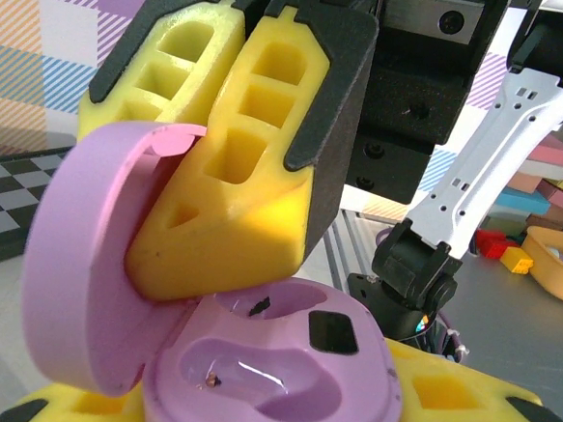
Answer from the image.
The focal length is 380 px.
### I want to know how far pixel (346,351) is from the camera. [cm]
About 6.7cm.

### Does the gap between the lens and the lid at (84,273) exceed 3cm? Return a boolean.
true

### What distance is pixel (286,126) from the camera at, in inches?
Pixel (286,126) sits about 2.8in away.

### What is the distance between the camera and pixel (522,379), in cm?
Pixel (522,379) sits about 48.2cm away.

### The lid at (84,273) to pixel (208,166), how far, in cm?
3.0cm

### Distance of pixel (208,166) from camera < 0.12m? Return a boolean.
true

